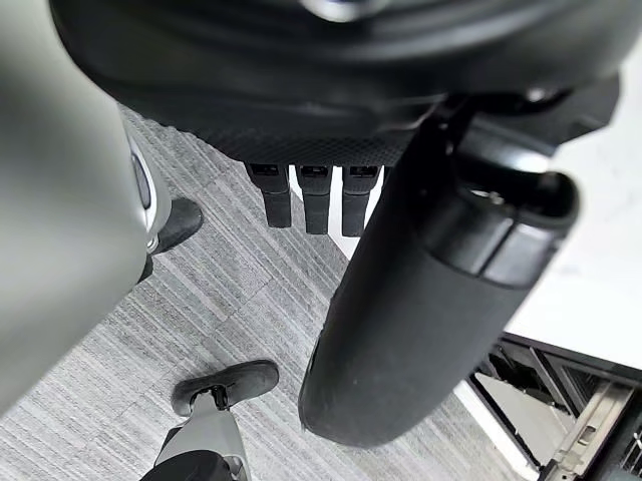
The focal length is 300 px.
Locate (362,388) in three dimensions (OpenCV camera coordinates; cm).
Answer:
(0.5, 2.5, 5.7)

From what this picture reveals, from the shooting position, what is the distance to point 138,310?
52.4cm

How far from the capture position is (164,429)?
1.786 ft

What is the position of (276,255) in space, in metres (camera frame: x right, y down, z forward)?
(-0.120, -0.001, 0.603)

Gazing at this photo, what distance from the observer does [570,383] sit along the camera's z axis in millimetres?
351

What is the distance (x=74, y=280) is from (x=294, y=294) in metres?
0.467

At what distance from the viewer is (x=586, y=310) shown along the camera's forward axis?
26.1cm

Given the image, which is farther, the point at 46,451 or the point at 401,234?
the point at 46,451

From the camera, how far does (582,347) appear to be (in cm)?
29.9

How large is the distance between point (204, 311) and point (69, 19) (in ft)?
1.889

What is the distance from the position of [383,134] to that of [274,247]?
552 mm

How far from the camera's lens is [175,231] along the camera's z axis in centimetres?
52.1

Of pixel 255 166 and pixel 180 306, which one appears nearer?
pixel 255 166

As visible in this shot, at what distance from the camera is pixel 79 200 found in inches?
5.96

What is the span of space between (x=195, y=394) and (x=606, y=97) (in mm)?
649

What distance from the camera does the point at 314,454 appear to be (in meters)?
0.640

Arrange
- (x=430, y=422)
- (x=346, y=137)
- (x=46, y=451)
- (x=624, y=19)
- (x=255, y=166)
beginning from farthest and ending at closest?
(x=430, y=422) > (x=46, y=451) > (x=255, y=166) > (x=346, y=137) > (x=624, y=19)

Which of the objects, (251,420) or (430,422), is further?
(430,422)

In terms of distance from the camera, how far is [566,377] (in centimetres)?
34.9

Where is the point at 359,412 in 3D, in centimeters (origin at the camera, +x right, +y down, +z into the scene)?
(0.5, 3.2, 6.1)

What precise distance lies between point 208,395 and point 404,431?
0.573m

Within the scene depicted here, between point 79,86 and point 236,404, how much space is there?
0.583 metres

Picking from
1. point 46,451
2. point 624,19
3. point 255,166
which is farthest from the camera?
point 46,451
